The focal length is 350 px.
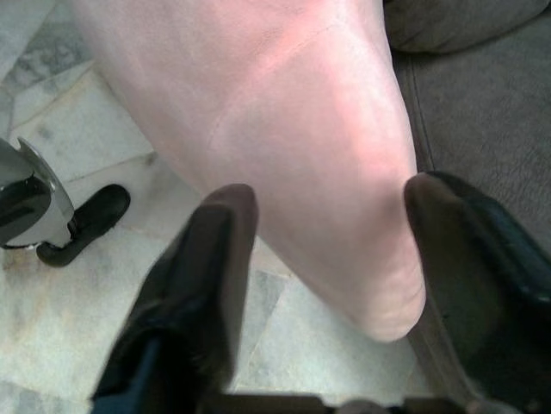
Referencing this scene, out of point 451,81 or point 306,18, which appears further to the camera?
point 451,81

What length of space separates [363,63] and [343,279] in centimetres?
7.4

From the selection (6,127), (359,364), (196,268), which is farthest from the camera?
(6,127)

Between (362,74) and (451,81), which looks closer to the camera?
(362,74)

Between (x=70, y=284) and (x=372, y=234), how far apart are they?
27.57 inches

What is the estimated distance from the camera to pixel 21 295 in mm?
652

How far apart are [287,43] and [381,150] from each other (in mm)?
46

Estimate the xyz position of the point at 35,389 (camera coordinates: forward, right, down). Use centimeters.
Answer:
(62.5, -43.3, 34.1)

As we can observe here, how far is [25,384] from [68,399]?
8.6 centimetres

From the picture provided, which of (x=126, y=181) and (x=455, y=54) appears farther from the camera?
(x=126, y=181)

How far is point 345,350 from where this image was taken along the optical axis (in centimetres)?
62.5

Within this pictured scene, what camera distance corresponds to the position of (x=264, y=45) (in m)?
0.115

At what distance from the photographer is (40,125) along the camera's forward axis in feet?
2.367

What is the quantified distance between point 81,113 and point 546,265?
82.0cm

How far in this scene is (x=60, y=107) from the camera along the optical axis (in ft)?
2.378

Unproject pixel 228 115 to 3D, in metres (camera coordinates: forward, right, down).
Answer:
(0.131, -0.018, -0.032)

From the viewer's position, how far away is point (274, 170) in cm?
12.2

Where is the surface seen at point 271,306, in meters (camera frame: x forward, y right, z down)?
(0.631, -0.008, 0.193)

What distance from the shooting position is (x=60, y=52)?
2.440ft

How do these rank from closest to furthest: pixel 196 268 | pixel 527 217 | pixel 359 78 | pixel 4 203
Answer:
pixel 196 268 < pixel 359 78 < pixel 527 217 < pixel 4 203

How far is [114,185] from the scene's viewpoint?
2.224ft

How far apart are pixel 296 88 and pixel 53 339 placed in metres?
0.730

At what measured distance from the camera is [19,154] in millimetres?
363
